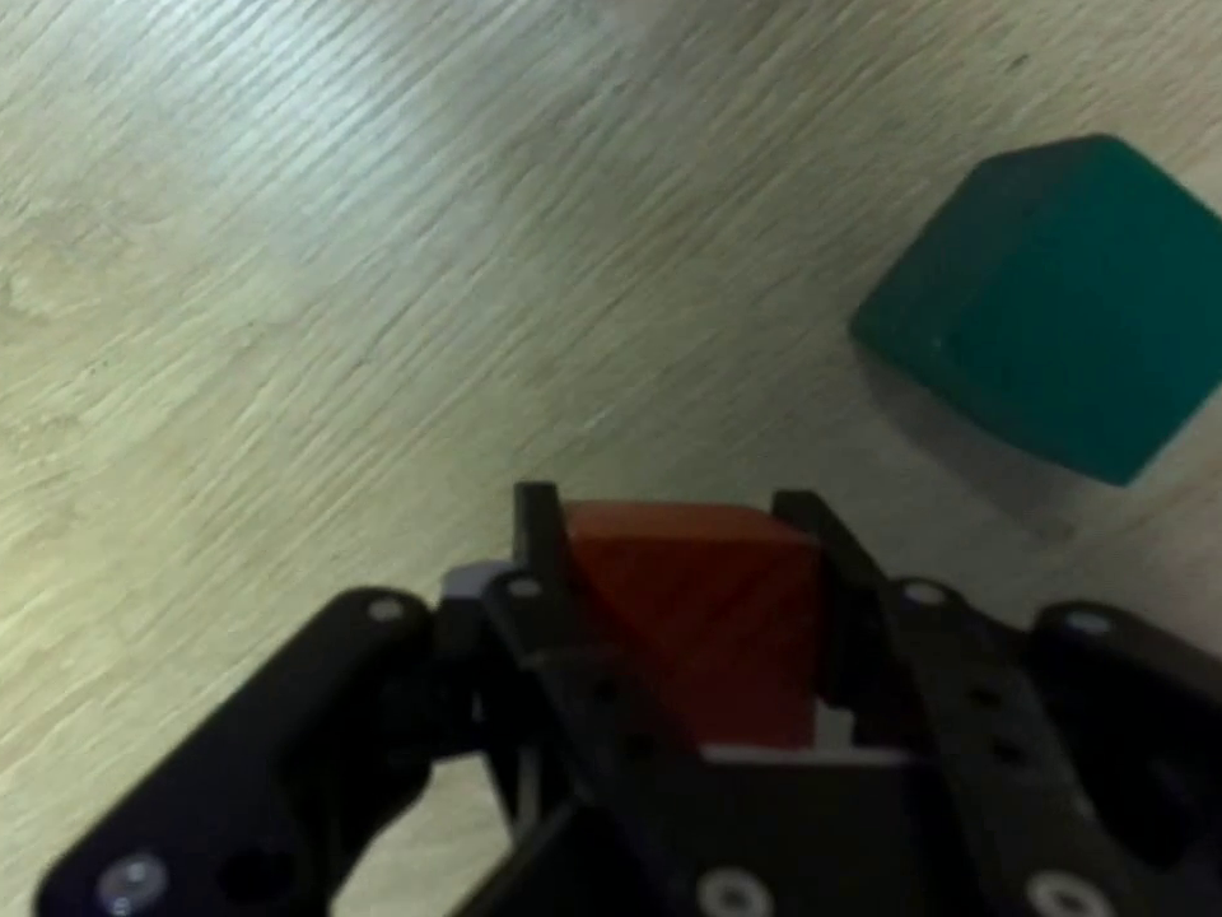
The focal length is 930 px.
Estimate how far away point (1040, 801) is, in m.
0.080
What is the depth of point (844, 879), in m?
0.081
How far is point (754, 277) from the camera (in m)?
0.225
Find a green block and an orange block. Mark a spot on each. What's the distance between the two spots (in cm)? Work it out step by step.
Green block: at (1120, 305), depth ≈ 17.6 cm
Orange block: at (709, 611), depth ≈ 14.1 cm
Offset across the image ≈ 10.1 cm
Depth offset = 17.6 - 14.1 = 3.5 cm
Straight-line distance = sqrt(offset across the image^2 + depth offset^2) = sqrt(10.1^2 + 3.5^2) = 10.7 cm
